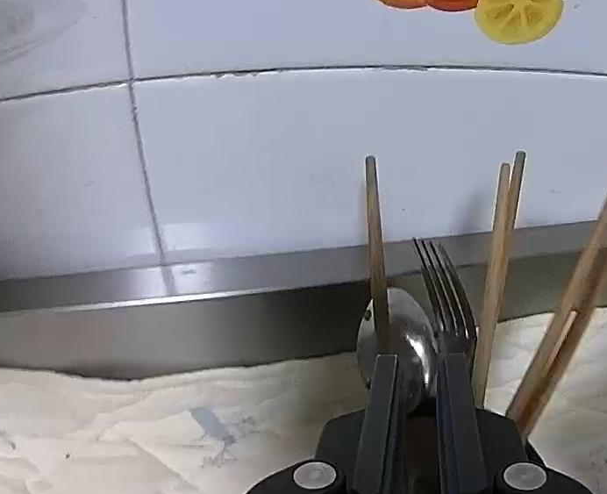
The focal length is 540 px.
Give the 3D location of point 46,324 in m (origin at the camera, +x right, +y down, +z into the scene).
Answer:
(-0.147, 0.043, 0.280)

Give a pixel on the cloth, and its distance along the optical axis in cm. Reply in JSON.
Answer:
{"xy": [115, 436], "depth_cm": 33.4}

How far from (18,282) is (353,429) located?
258 millimetres

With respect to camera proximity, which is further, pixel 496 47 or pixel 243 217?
pixel 243 217

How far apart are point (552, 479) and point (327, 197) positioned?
222mm

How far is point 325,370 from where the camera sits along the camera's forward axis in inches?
13.15

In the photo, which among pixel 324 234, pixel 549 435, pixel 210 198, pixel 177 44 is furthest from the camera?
pixel 549 435

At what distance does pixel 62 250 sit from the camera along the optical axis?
283mm

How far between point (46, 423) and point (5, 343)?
6.6 centimetres

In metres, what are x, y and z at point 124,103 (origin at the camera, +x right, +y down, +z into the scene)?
(-0.083, -0.063, 0.230)

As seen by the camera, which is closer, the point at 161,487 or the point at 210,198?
the point at 210,198

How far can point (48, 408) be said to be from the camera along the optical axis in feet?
1.02

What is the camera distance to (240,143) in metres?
0.26

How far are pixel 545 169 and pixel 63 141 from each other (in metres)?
0.26

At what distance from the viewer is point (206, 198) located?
275 millimetres

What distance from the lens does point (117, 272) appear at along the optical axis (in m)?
0.29

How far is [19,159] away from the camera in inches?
9.45

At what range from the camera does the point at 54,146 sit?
239mm
